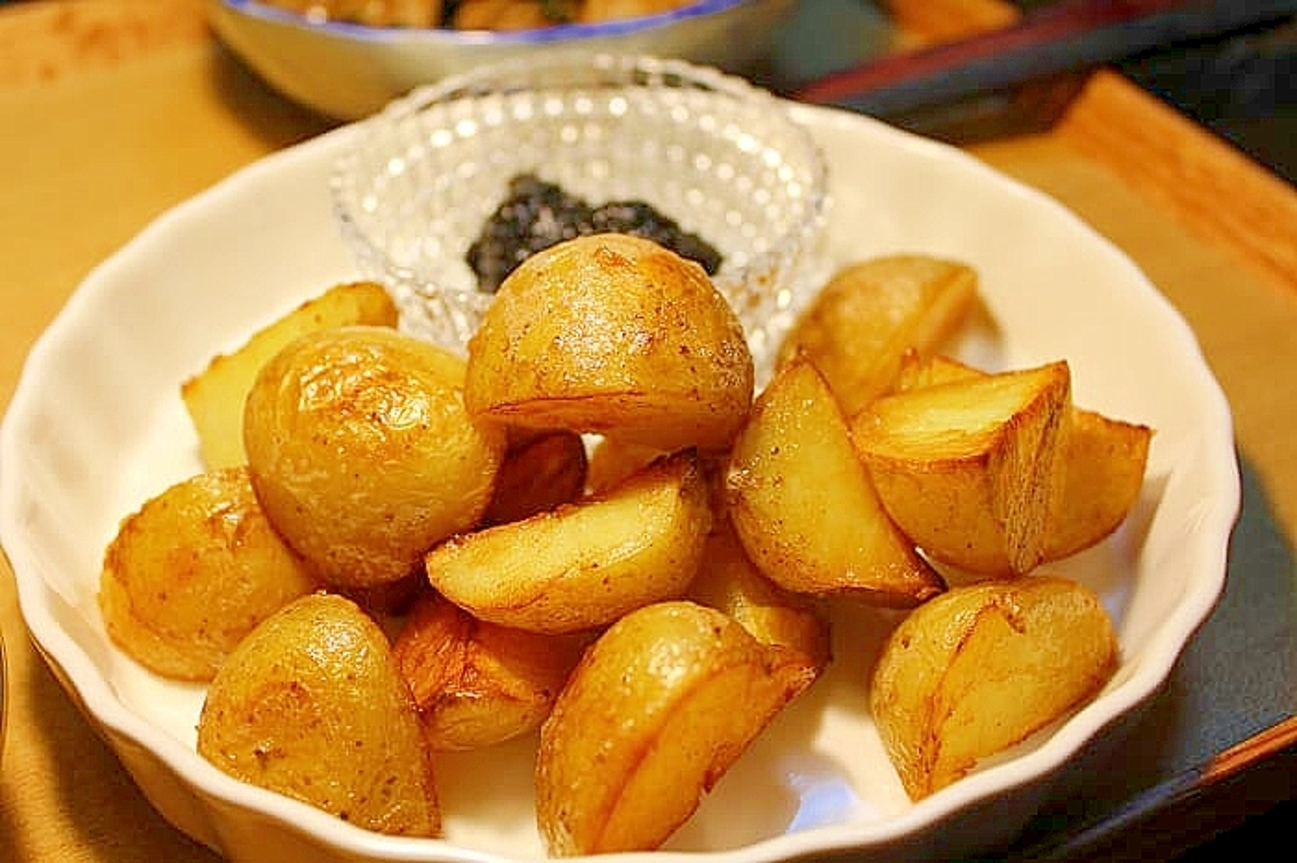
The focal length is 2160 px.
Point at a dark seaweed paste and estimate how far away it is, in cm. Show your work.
Pixel: (564, 221)
Edges: (482, 230), (714, 247)
Size in pixels = √((714 − 482)² + (247 − 230)²) = 233 px
Actual size ≈ 3.8 cm
Depth = focal length × actual size ÷ size in pixels = 2160 × 3.8 ÷ 233 = 35.2 cm
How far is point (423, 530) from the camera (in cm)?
28.3
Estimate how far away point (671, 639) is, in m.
0.263
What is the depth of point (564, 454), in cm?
29.3
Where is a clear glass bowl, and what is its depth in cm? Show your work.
Pixel: (591, 160)
Edges: (336, 178), (825, 178)
Size in pixels = 825 − 336 = 489 px
Actual size ≈ 8.7 cm
Depth = focal length × actual size ÷ size in pixels = 2160 × 8.7 ÷ 489 = 38.4 cm
